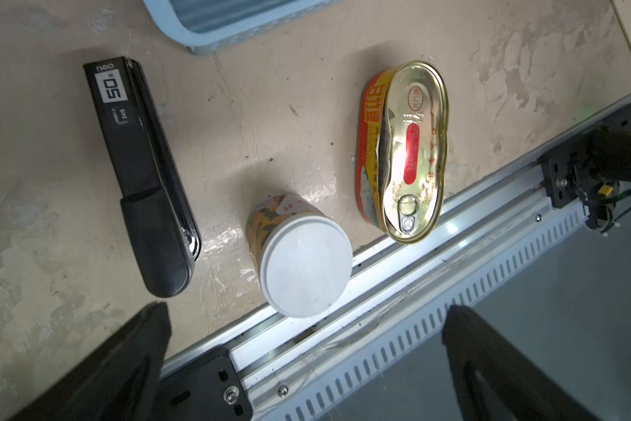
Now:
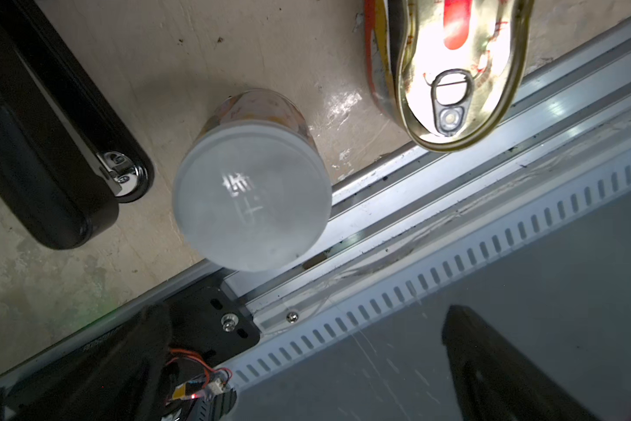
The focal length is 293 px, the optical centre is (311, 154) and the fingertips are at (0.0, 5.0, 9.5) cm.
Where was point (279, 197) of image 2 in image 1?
[325, 262]
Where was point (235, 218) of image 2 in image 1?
[299, 273]
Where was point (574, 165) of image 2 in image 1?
[472, 262]
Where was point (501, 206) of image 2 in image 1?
[434, 289]
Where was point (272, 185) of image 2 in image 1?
[323, 254]
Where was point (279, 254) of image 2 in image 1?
[318, 303]
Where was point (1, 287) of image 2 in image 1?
[12, 358]
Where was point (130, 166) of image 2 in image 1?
[190, 241]
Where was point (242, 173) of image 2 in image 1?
[309, 244]
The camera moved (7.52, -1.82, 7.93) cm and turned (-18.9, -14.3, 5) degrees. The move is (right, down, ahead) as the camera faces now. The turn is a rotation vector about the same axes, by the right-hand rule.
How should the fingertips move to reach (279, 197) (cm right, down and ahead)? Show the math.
Match in image 1: (325, 262)
Lens distortion: small
With the camera's turn undone = (325, 262) rotated by (18.9, 14.3, -5) degrees = (403, 158)
Shift in x = 403 - 279 = 124 px
Pixels from centre = 403 - 311 = 92 px
Depth = (focal length × move right - pixels from centre × move ahead) / shift = (293 × 7.52 - 92 × 7.93) / 124 = (2203.36 - 729.56) / 124 = 1473.8 / 124 = 11.9 cm
Right of the camera = (x - centre x) × depth / focal length = (279 - 311) × 11.9 / 293 = -1.3 cm
Down from the camera = (y - centre y) × depth / focal length = (197 - 154) × 11.9 / 293 = 1.7 cm
Offset = (right, down, depth) - fingertips = (-1.3, 1.7, 11.9) - (0.0, 5.0, 9.5) = (-1.3, -3.3, 2.4) cm
Is that point where the fingertips would close? no
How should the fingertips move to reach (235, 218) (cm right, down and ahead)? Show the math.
Match in image 1: (299, 273)
Lens distortion: small
With the camera's turn undone = (299, 273) rotated by (18.9, 14.3, -5) degrees = (378, 169)
Shift in x = 378 - 235 = 143 px
Pixels from centre = 378 - 311 = 67 px
Depth = (focal length × move right - pixels from centre × move ahead) / shift = (293 × 7.52 - 67 × 7.93) / 143 = (2203.36 - 531.31) / 143 = 1672.05 / 143 = 11.7 cm
Right of the camera ≈ -3.0 cm
Down from the camera ≈ 2.4 cm
Offset = (right, down, depth) - fingertips = (-3.0, 2.4, 11.7) - (0.0, 5.0, 9.5) = (-3.0, -2.6, 2.2) cm
Is that point where the fingertips would close? no
